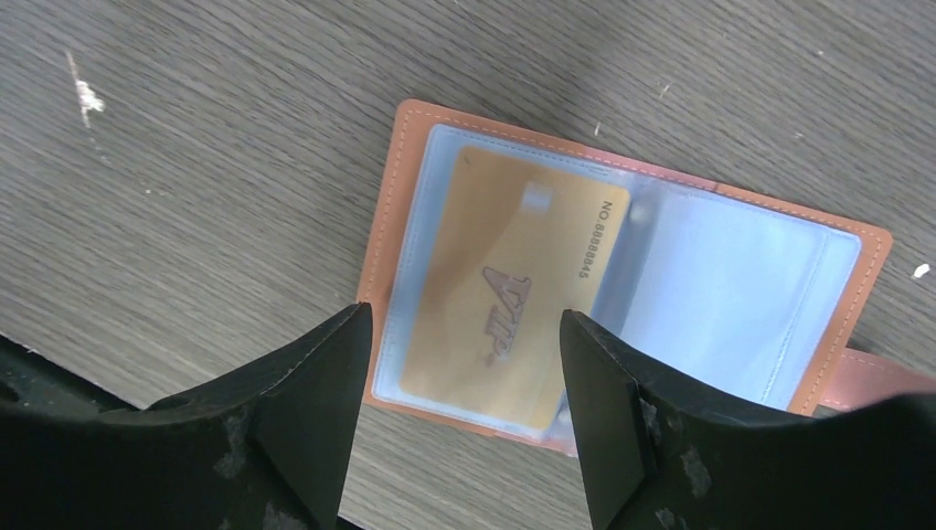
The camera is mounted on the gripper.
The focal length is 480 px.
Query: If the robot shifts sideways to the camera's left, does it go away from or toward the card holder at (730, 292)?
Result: away from
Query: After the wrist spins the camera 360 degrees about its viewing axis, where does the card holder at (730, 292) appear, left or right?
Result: right
